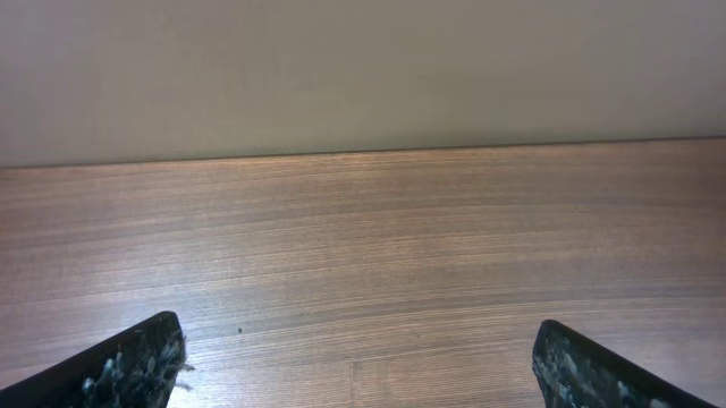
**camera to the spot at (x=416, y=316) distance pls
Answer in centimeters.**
43.2 centimeters

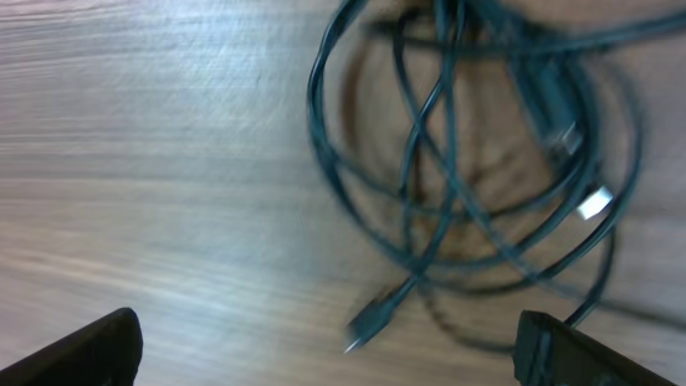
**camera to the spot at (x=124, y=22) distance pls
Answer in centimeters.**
19.6 centimeters

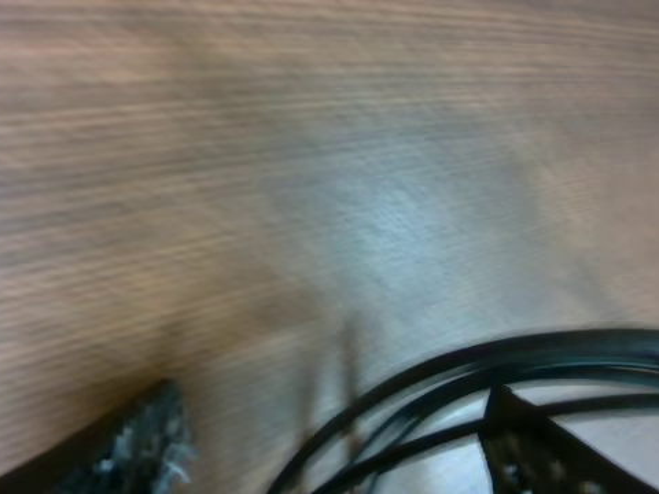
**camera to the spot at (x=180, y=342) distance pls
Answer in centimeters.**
10.0 centimeters

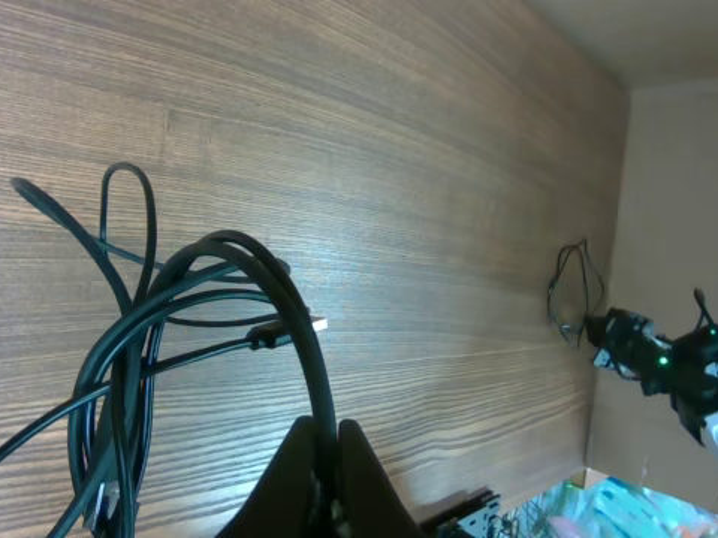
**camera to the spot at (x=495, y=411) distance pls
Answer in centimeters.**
75.6 centimeters

